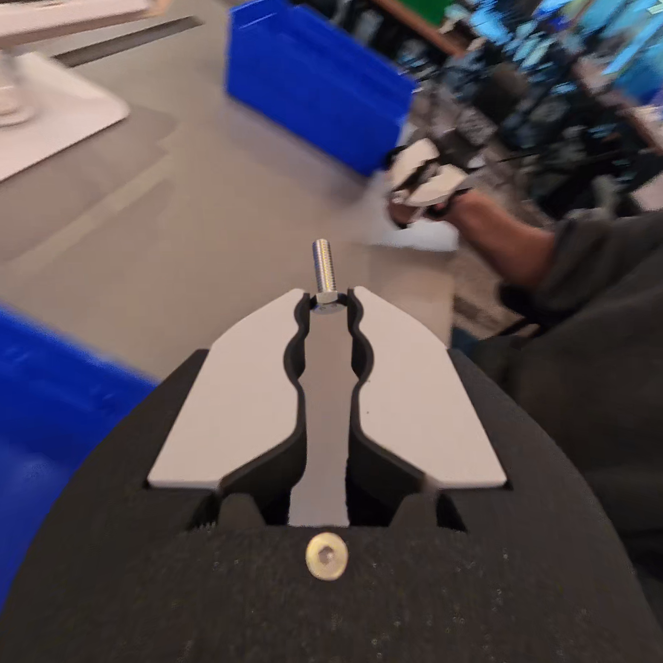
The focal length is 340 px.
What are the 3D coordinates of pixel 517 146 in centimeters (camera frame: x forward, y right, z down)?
(339.6, 189.3, -187.8)

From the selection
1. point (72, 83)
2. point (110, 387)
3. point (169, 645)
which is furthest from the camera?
point (72, 83)

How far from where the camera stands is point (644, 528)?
299 mm

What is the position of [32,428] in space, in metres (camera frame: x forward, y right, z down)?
(0.227, -0.194, 0.063)

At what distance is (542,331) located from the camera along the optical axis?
2.008ft

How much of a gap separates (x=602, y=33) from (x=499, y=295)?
534.8 centimetres

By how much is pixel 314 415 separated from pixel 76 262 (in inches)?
9.76

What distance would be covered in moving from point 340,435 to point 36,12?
392 millimetres

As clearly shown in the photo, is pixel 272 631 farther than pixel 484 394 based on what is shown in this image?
No

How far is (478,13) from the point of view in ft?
10.17

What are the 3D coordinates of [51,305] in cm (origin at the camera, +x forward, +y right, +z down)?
(27.1, -22.0, -2.1)

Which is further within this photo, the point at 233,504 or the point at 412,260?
the point at 412,260

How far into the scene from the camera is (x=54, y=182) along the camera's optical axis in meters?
0.33

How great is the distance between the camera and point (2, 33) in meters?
0.21

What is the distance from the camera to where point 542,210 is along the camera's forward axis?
9.556 ft

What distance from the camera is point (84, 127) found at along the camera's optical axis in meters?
0.37

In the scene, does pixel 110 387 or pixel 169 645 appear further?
pixel 110 387

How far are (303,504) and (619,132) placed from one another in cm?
289.2

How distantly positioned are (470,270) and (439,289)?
5.188 ft

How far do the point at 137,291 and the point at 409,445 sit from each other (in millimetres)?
307

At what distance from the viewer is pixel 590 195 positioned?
2.70 meters

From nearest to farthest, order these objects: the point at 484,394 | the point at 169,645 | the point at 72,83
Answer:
the point at 169,645 → the point at 484,394 → the point at 72,83

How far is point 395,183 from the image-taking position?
338 mm
